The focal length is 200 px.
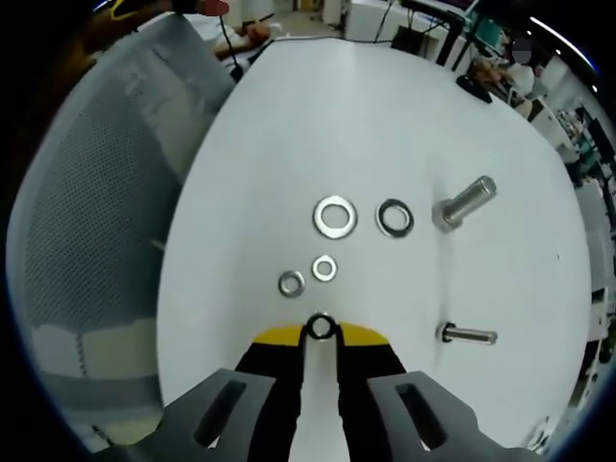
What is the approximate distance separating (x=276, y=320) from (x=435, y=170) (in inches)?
8.21

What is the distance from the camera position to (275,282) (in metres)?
0.15

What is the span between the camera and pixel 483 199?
11.0 cm

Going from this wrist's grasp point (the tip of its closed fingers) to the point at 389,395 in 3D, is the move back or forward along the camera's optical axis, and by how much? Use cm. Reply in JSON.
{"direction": "back", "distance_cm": 7.5}

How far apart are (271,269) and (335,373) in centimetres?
9.4

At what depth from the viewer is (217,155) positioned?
18.0cm

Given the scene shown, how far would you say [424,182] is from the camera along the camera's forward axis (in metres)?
0.18

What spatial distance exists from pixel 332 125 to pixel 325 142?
28 millimetres

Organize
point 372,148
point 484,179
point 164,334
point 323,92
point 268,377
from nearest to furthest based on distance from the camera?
1. point 268,377
2. point 484,179
3. point 164,334
4. point 372,148
5. point 323,92

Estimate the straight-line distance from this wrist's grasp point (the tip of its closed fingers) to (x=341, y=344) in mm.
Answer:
40

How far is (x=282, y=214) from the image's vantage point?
16.2 centimetres

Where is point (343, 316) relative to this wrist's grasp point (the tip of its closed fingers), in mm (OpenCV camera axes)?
(17, -3, 15)

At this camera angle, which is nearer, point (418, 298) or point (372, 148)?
point (418, 298)

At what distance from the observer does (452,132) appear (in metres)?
0.21

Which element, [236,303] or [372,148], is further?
[372,148]

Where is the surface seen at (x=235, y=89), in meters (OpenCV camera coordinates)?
(-0.111, -0.205, 0.218)

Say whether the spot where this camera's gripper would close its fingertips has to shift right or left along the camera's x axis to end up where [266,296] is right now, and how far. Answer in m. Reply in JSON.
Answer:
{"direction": "left", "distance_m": 0.039}

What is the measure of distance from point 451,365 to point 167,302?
0.26 m

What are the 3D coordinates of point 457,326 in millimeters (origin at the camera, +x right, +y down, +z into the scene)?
(129, 81, 137)

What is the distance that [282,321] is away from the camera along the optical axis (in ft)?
0.45

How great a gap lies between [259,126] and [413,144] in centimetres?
17.0

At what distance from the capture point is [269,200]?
16.5 centimetres

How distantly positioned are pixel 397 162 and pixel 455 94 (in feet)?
0.93

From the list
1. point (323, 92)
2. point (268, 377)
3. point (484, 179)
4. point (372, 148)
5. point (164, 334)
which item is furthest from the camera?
point (323, 92)

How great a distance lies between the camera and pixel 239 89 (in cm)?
21.8

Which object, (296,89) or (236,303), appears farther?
(296,89)

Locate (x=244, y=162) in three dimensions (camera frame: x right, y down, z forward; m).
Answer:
(-0.065, -0.070, 0.177)
